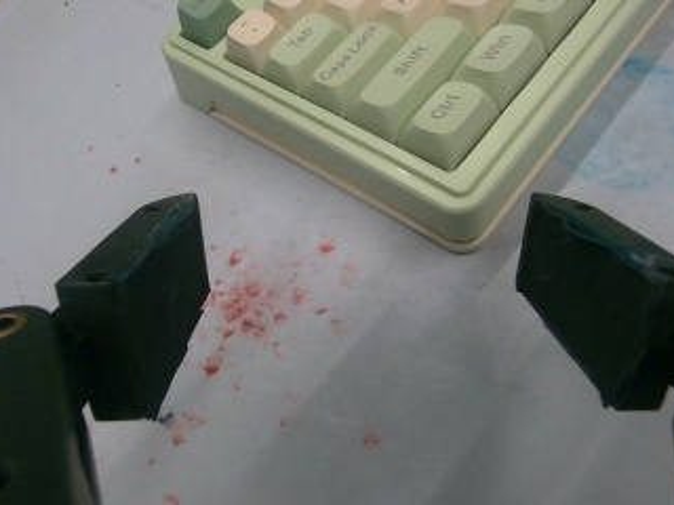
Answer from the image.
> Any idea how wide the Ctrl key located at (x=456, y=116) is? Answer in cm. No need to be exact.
2 cm
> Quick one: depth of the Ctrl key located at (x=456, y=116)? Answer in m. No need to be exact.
0.12 m
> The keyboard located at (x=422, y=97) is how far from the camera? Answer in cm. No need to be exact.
13 cm
